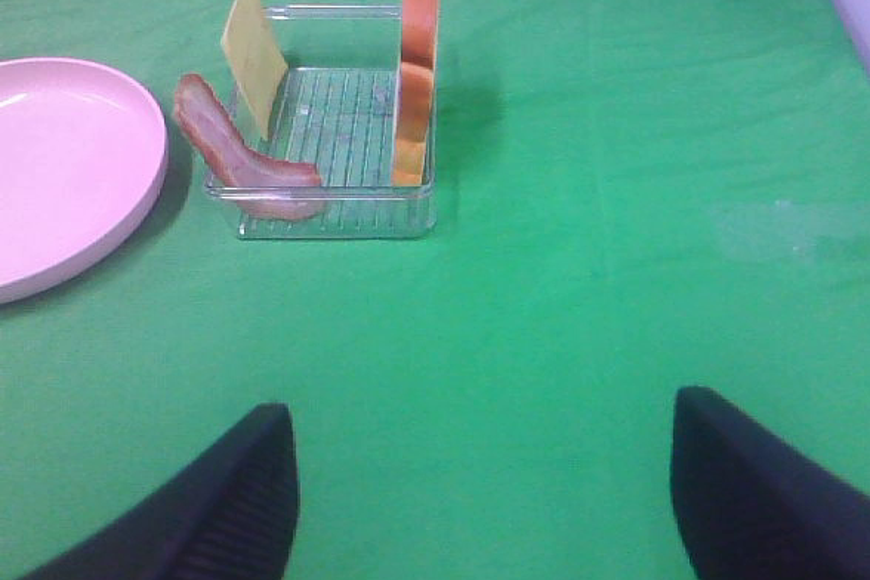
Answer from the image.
<question>In order to align with the slice at (417, 59), should the arm translate left or right?</question>
<answer>Left.</answer>
<question>how far forward along the gripper's axis is the slice at (417, 59) relative to the finger tips</question>
<answer>319 millimetres.</answer>
